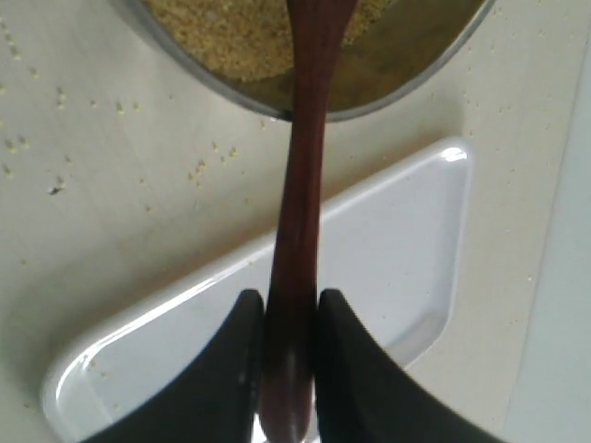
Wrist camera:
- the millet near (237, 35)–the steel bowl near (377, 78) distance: 0.044 m.
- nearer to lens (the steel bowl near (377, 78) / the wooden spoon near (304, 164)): The wooden spoon.
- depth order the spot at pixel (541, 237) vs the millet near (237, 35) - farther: The spot at pixel (541, 237).
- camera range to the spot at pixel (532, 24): 0.278 m.
